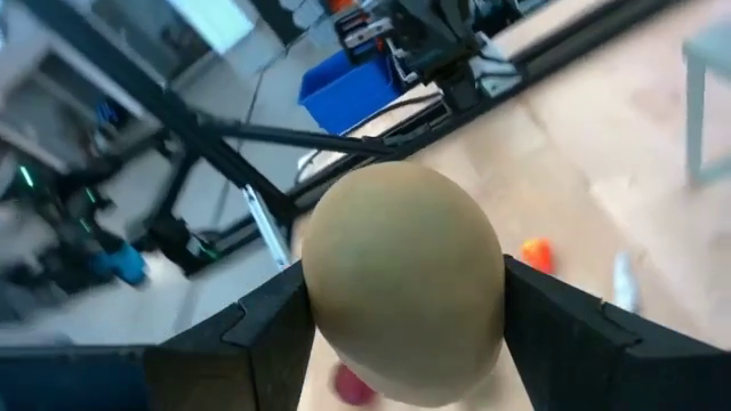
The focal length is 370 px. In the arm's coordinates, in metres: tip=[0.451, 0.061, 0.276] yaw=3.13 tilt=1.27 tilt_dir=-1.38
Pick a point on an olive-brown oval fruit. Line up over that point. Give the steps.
Olive-brown oval fruit: pixel (402, 293)
Spot straight below the gripper: (403, 269)
Error right in the image ≈ 0.007 m
Error up in the image ≈ -0.021 m
Image right, in the arm's axes = (cos(yaw), sin(yaw)) = (cos(3.13), sin(3.13)) = (-1.000, 0.012)
Image up, in the arm's axes = (-sin(yaw), cos(yaw)) = (-0.012, -1.000)
Move = error right × image right + error up × image up = 0.007 × (-1.000, 0.012) + (-0.021) × (-0.012, -1.000) = (-0.007, 0.021) m
Goal = tip + move = (0.451, 0.061) + (-0.007, 0.021) = (0.444, 0.082) m
Length of the move = √((-0.007)² + 0.021²) = 0.022 m
Lined up before the move (within 0.02 m)? 0.022 ≥ 0.02, so no
